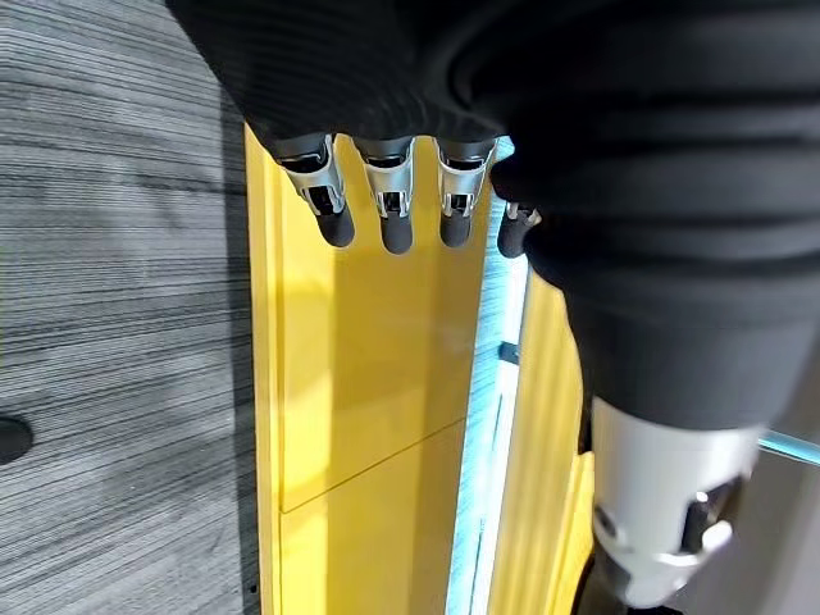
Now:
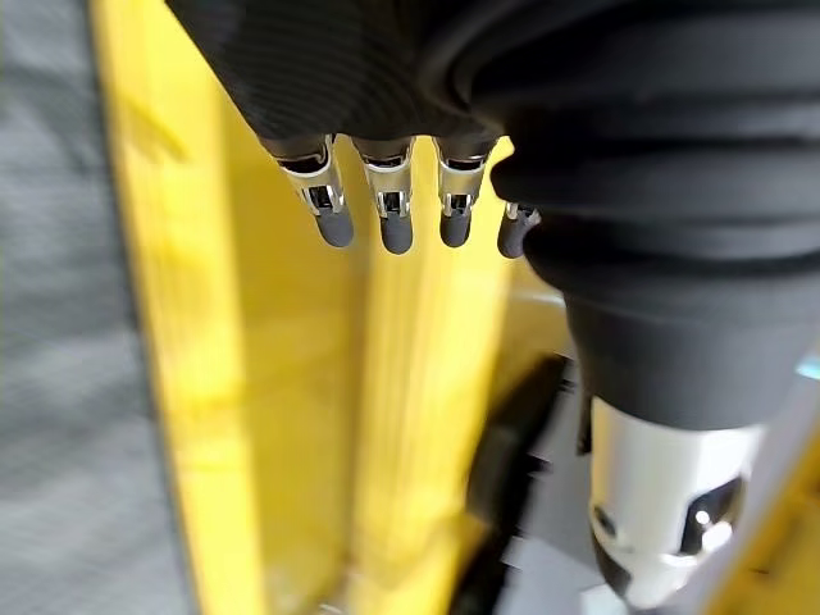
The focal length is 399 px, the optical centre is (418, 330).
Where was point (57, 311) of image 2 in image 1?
[181, 416]
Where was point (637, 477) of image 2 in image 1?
on the gripper
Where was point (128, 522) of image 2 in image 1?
out of view
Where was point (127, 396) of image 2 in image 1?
[222, 498]
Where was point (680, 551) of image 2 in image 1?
on the gripper
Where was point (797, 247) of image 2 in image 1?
on the gripper
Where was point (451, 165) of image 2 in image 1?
on the gripper
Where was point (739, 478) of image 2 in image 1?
on the gripper
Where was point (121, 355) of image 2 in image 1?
[224, 457]
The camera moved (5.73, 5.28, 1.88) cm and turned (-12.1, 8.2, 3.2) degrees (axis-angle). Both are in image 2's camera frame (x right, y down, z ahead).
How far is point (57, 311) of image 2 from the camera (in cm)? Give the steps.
In image 1: (181, 416)
Lens distortion: small
Without the rotation = (181, 416) rotated by (12.1, -8.2, -3.2) degrees = (108, 350)
Shift in x = 108 − 57 = 51 px
Pixels from centre = 108 − 418 = -310 px
Depth = (focal length × move right − pixels from centre × move ahead) ÷ shift = (399 × 5.73 − (-310) × 1.88) ÷ 51 = (2286.27 − (-582.8)) ÷ 51 = 2869.07 ÷ 51 = 56.3 cm
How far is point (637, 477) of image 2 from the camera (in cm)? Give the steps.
In image 1: it moves with the camera, so can't triangulate
Estimated depth ≈ 7.1 cm
